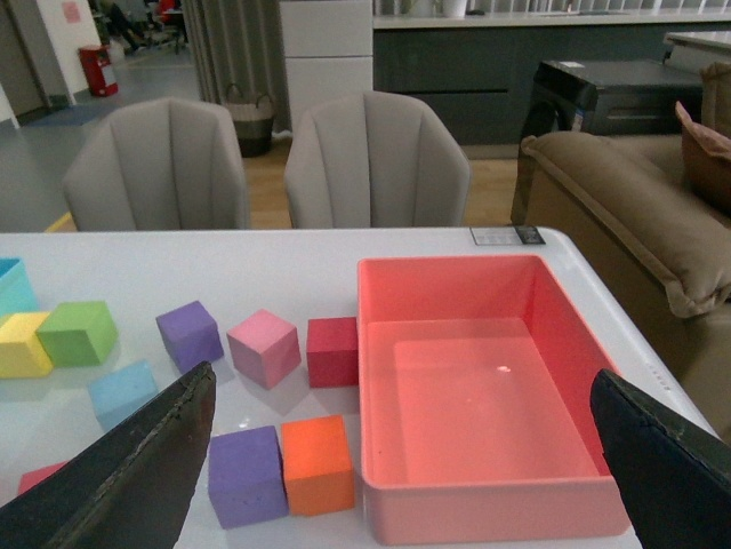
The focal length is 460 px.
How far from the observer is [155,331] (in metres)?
0.650

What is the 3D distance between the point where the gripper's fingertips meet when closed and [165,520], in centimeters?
5.2

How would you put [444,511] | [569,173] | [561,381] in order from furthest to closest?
1. [569,173]
2. [561,381]
3. [444,511]

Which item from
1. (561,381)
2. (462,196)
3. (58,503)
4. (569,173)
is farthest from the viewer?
(569,173)

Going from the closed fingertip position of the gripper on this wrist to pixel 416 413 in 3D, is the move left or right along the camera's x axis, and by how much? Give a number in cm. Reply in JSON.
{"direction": "right", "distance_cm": 4.9}

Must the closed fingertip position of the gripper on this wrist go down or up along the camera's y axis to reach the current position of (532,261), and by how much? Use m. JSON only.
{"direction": "up", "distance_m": 0.047}

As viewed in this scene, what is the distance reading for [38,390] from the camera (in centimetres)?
55.4

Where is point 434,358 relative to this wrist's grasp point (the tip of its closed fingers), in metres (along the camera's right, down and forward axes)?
(0.081, 0.080, 0.491)

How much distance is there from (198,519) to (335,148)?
2.697 ft

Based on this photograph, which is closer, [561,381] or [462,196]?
[561,381]

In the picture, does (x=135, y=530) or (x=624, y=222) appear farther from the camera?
(x=624, y=222)

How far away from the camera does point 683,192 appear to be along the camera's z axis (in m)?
1.160

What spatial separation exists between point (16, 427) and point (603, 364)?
2.095ft

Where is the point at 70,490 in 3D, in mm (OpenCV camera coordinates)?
(-42, 30, 64)

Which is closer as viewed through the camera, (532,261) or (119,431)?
(119,431)

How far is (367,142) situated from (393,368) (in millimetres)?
653

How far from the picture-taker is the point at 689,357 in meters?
0.939

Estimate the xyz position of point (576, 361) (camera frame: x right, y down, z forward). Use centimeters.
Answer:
(23.3, 9.1, 50.2)

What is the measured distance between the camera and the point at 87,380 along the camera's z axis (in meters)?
0.568

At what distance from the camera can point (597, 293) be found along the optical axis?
72.2 centimetres

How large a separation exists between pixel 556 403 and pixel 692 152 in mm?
1120

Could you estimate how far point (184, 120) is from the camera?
1.088m

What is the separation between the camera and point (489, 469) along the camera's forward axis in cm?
45.5

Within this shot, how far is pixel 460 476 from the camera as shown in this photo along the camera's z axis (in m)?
0.449

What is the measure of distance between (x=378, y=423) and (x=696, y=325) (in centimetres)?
77.3

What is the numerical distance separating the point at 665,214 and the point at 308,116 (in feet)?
2.819

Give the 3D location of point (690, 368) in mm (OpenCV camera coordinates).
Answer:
(684, 187, 949)
